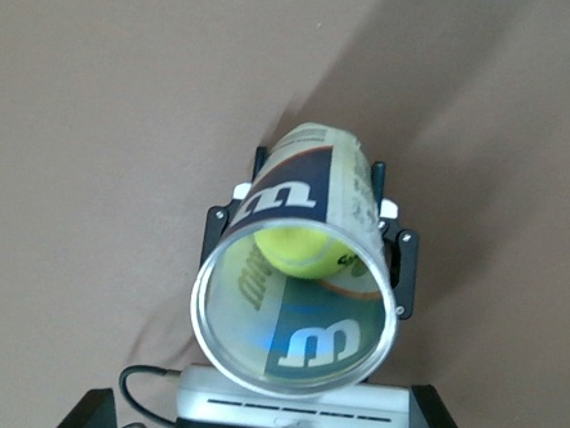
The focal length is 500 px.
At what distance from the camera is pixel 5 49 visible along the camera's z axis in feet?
1.202

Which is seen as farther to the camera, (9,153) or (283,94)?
(9,153)

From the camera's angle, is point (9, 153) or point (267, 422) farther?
point (9, 153)

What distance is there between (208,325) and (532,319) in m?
0.314

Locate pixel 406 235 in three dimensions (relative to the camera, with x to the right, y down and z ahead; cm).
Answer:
(7.8, 1.4, 31.7)

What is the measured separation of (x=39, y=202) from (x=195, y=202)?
0.443 feet

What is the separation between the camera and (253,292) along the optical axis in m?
0.233

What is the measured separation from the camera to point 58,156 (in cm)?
39.7

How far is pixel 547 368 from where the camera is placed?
422 millimetres

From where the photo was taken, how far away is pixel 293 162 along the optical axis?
0.226m

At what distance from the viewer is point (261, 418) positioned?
242 millimetres

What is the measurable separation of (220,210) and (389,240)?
11.2 centimetres

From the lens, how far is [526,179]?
356mm

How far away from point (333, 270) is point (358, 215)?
0.058 metres

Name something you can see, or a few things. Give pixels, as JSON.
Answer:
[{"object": "yellow tennis ball", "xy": [301, 248]}, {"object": "clear can", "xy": [301, 275]}]

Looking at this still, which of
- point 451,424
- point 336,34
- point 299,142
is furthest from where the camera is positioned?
point 336,34

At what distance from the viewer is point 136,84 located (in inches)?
14.38

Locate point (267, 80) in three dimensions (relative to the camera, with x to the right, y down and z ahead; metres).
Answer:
(-0.012, -0.094, 0.352)
